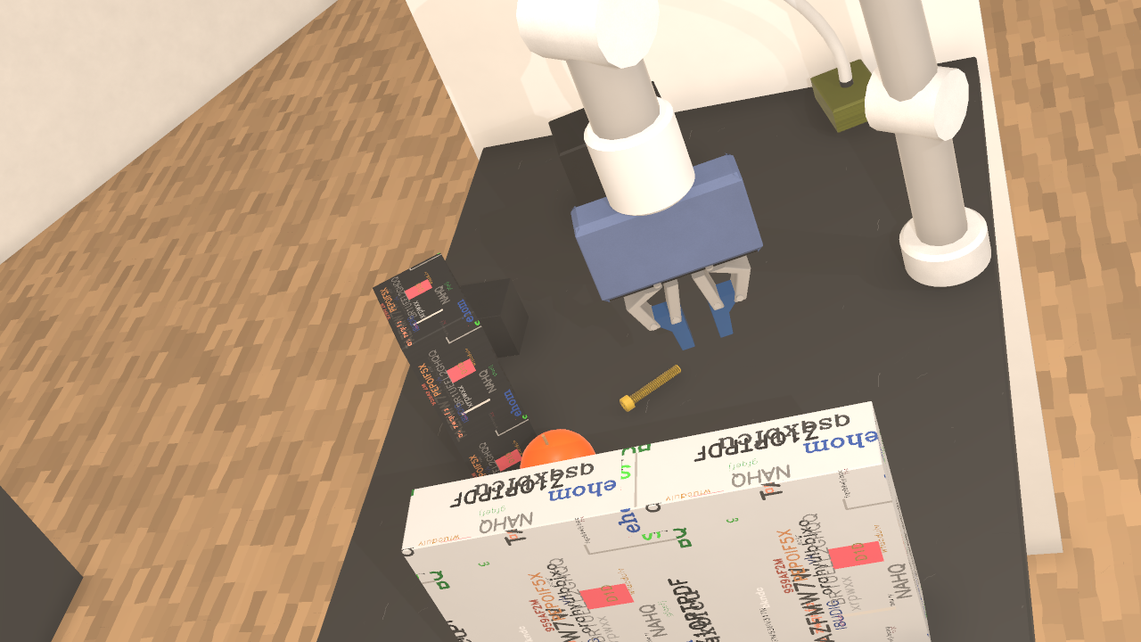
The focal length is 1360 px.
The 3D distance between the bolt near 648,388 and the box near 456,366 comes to 174 mm.
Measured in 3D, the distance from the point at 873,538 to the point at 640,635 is 169 mm.
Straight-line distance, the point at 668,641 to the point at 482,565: 137 mm.
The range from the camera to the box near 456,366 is 1039 mm.
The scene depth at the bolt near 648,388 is 1123 mm.
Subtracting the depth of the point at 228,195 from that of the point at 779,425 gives -2466 mm.
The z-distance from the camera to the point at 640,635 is 875 mm.
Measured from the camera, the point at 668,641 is 878 mm away.
